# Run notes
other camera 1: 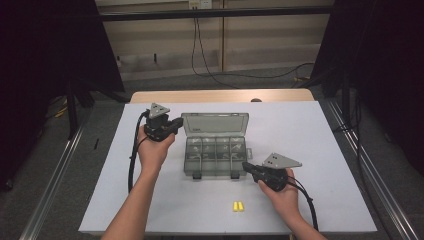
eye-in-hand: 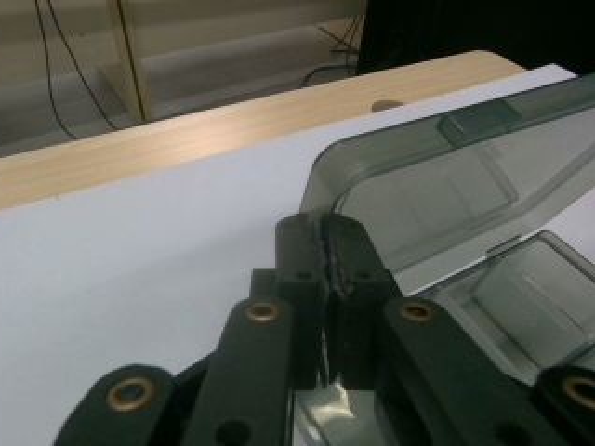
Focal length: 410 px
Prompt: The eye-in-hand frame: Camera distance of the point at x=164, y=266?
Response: 27 cm.

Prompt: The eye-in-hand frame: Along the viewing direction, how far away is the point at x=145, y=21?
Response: 128 cm.

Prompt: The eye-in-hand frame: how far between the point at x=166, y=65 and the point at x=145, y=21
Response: 49 cm.

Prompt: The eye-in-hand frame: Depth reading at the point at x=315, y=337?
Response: 8 cm.

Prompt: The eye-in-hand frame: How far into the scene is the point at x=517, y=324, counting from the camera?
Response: 25 cm.

